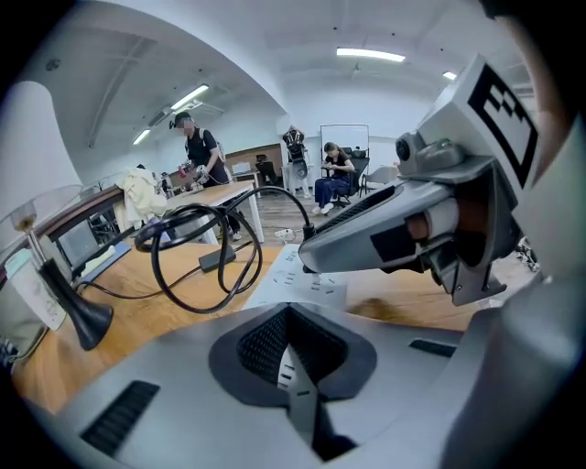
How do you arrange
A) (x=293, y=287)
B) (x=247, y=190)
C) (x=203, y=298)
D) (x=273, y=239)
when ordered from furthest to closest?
(x=273, y=239) → (x=247, y=190) → (x=203, y=298) → (x=293, y=287)

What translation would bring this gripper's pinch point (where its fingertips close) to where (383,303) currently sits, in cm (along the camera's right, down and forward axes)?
(9.5, 2.3, 1.7)

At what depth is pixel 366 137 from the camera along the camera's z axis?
9.065 ft

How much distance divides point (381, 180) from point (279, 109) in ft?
8.780

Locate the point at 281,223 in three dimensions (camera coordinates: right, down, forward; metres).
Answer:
(-0.144, -0.191, 2.230)

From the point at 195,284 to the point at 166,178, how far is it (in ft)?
20.867

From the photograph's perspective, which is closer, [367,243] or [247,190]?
[367,243]

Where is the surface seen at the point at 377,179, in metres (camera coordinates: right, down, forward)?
(1.426, -0.897, 1.949)

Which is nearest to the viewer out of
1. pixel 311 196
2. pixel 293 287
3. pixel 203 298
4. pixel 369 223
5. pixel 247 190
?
pixel 369 223

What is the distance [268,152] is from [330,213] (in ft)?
8.483

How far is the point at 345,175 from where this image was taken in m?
2.017

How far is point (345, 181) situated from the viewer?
6.479ft

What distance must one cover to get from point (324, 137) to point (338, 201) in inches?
76.39

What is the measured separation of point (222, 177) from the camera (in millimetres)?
1495

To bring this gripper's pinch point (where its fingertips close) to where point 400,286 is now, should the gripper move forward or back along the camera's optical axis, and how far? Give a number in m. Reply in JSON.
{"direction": "forward", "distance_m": 0.031}

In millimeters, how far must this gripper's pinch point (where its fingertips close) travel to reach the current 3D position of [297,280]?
30

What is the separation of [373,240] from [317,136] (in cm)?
394.6

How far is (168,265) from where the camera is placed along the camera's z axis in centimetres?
22.1

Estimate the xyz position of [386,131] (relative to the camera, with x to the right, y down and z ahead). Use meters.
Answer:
(2.481, -2.665, 2.622)

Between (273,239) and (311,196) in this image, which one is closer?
(273,239)

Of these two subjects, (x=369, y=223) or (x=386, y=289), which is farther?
(x=386, y=289)

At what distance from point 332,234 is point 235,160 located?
14.913ft

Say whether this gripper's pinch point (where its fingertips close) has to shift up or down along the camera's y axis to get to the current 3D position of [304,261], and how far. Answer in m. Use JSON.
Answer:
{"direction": "up", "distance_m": 0.034}

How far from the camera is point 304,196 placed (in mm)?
3315

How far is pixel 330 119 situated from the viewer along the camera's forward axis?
2.769 m

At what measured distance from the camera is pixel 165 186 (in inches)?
162.39

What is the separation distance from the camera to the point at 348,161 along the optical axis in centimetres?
177.5
